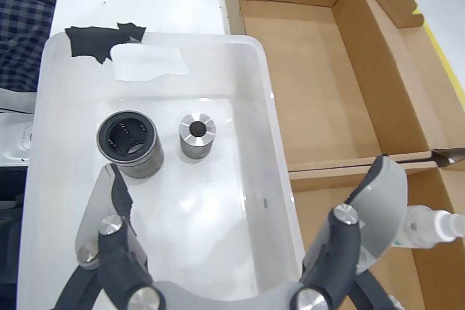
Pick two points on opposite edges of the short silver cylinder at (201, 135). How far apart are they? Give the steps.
Actual size ≈ 3.7 cm
Edge pixels: (179, 135), (215, 135)
Size in pixels = 215 − 179 = 36 px
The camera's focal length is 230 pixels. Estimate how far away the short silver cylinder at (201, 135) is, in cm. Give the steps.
Depth = focal length × actual size ÷ size in pixels = 230 × 3.7 ÷ 36 = 23.6 cm
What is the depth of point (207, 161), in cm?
27.9
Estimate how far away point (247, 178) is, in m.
0.275
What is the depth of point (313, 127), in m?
0.321
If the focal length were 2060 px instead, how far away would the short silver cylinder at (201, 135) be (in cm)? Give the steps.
Depth = focal length × actual size ÷ size in pixels = 2060 × 3.7 ÷ 36 = 211.7 cm
